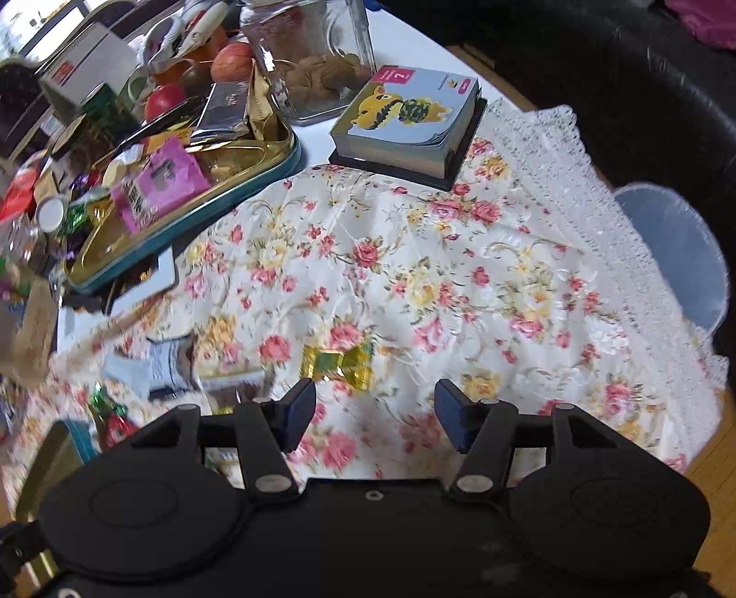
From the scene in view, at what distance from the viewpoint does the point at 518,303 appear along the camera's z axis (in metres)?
0.245

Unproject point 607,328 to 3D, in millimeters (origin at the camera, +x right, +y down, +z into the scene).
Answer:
(183, 21, 227)

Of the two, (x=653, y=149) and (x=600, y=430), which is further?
(x=653, y=149)

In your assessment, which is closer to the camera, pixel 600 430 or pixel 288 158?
pixel 600 430

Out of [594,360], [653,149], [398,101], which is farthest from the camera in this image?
[653,149]

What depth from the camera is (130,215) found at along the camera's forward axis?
0.281m

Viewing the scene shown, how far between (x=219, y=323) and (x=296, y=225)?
11.0cm

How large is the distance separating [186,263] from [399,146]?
22.6 centimetres

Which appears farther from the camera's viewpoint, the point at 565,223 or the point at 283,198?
the point at 283,198

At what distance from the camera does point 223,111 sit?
307 millimetres

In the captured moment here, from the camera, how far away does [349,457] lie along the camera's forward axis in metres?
0.226

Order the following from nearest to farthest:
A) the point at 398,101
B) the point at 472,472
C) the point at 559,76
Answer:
the point at 472,472
the point at 398,101
the point at 559,76

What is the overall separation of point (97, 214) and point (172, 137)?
12.0 centimetres

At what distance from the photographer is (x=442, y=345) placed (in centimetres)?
24.0

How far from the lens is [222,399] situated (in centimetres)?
22.4

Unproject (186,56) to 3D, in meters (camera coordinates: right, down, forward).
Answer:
(-0.333, -0.430, 0.414)

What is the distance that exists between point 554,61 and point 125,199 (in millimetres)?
782

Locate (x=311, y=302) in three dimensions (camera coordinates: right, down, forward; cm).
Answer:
(-5.2, 0.0, 27.1)

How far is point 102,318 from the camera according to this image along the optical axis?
11.20 inches

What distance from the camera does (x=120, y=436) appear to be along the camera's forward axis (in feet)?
0.760

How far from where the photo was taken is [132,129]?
0.385 m

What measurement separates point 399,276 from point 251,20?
294 mm

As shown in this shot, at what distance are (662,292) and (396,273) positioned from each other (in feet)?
0.783
